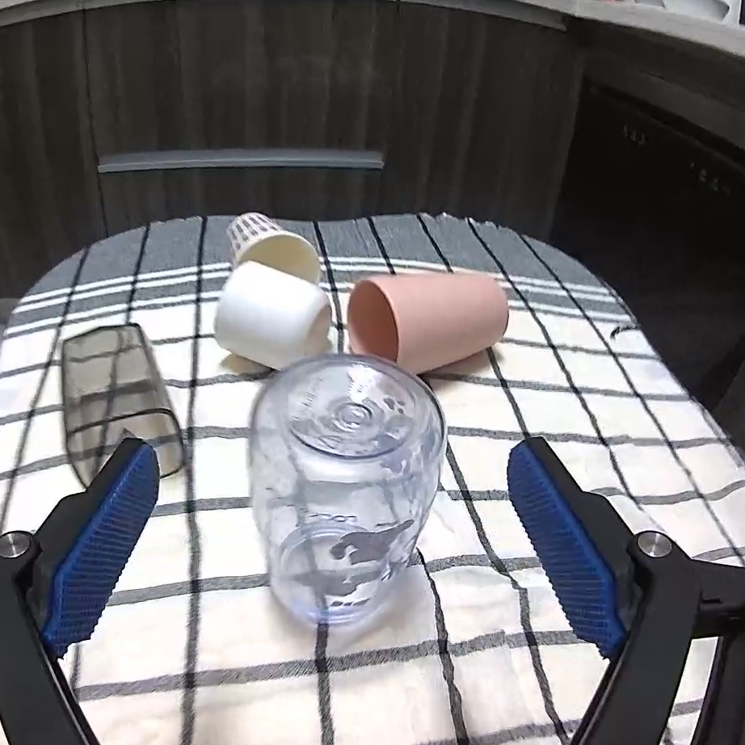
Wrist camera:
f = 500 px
So how far is the pink cup at [421, 321] from the white cup at [273, 317]? Tell me briefly.

Roughly 0.094m in a straight line.

Work out how long the pink cup at [421, 321] is. Tell me briefly.

Best guess, 0.117m.

How wide is the pink cup at [421, 321] where the fingers would close on it? Tell me briefly.

0.064m wide.

As seen in the photo, which lies farther from the camera: the checked cloth at [215, 704] or the white cup at [273, 317]? Answer in a sentence.

My answer is the white cup.

If I'm looking through this camera, how far away is the pink cup at [421, 321]? Tell me briefly.

Looks like 0.311m.

